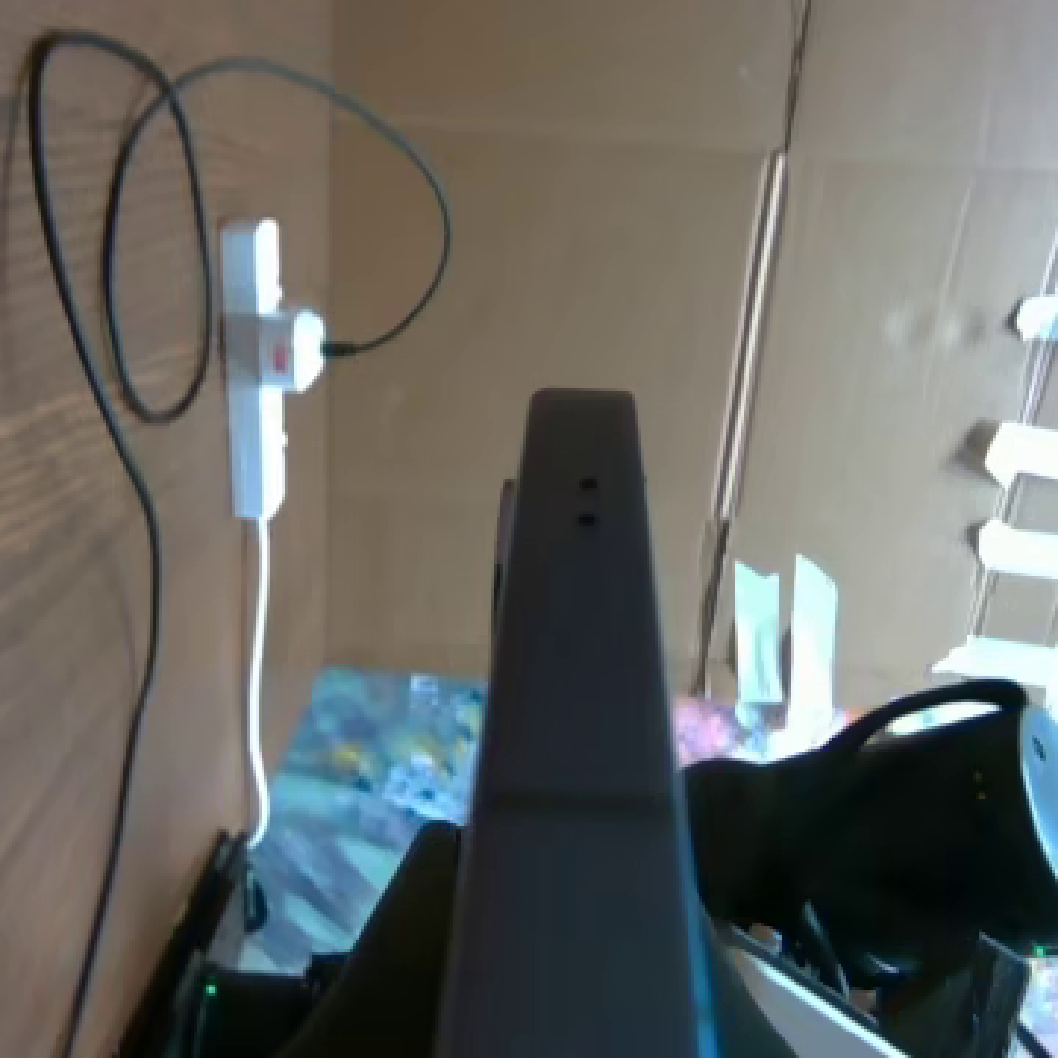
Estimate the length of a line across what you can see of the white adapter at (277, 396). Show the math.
Physical size ≈ 20.0 cm
Endpoints: (269, 223), (282, 499)
Size in the image = √((282 - 269)² + (499 - 223)²) = 276 px
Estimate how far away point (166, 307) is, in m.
0.528
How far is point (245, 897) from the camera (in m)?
0.706
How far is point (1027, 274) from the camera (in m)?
0.957
